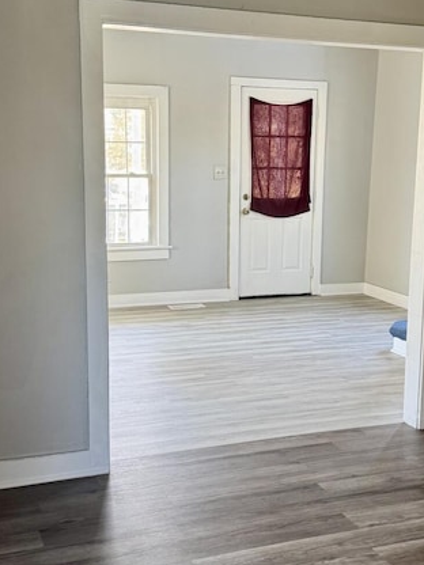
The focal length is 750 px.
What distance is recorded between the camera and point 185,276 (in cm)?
747

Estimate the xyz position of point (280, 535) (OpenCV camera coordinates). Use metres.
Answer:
(0.27, 0.99, 2.89)

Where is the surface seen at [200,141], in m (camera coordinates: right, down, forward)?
(-0.11, -1.38, 7.34)

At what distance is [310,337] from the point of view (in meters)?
6.07

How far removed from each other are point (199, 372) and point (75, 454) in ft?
5.72

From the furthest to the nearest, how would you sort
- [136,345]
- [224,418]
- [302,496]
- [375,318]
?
[375,318], [136,345], [224,418], [302,496]

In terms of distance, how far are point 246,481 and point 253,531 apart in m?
0.47

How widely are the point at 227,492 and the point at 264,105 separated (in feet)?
16.5

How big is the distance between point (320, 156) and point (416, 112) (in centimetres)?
110

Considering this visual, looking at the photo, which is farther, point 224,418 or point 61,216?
point 224,418

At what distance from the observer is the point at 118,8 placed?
3.18 meters

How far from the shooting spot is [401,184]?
7409mm

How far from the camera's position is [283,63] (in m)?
7.49

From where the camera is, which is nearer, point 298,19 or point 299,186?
point 298,19

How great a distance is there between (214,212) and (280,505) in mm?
4654

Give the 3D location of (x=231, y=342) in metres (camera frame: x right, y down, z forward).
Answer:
(0.16, 0.48, 5.90)

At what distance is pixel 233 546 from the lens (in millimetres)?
2811

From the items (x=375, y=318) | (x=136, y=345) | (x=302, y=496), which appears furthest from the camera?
(x=375, y=318)

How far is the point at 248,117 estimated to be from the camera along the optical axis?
7.45 metres

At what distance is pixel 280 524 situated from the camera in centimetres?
298

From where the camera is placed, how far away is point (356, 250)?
8.03m

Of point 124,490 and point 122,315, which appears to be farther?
point 122,315

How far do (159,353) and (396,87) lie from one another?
387 centimetres
